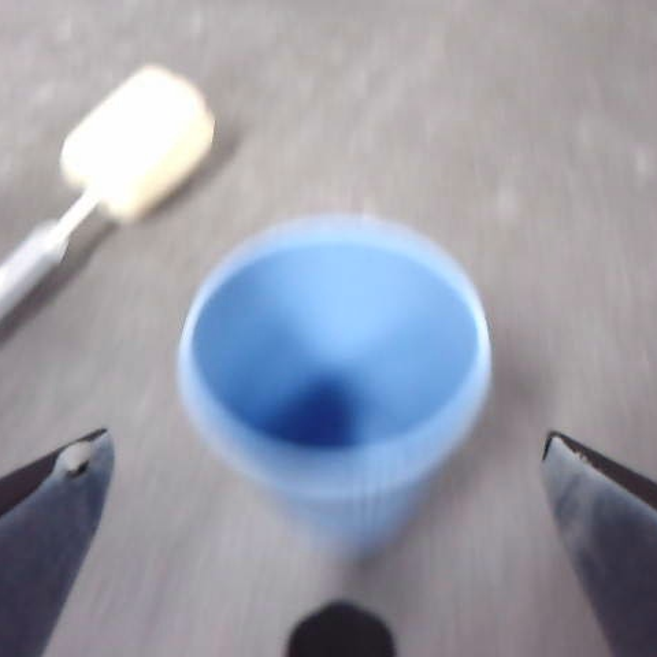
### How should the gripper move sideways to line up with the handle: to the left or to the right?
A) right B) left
B)

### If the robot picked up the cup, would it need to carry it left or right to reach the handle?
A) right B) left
B)

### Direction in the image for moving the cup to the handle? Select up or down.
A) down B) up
B)

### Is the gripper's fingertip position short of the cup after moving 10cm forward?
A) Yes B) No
B)

